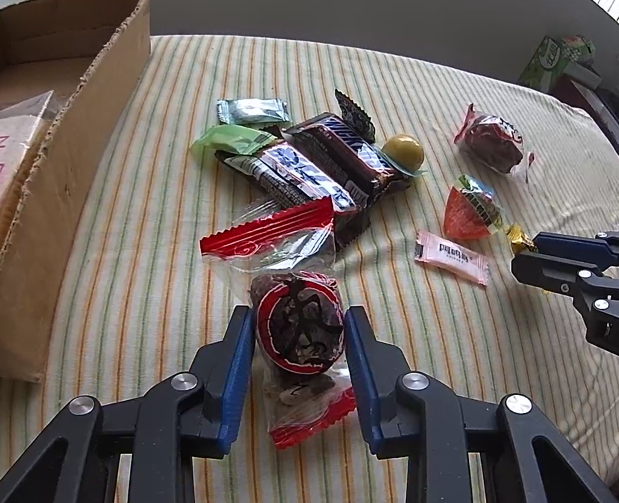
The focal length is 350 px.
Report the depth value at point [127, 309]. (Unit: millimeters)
134

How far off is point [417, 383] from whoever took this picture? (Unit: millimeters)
78

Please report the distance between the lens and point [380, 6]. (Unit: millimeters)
583

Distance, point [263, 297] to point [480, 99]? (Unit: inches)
12.0

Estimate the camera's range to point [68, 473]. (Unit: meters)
0.044

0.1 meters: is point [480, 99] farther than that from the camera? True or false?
True.

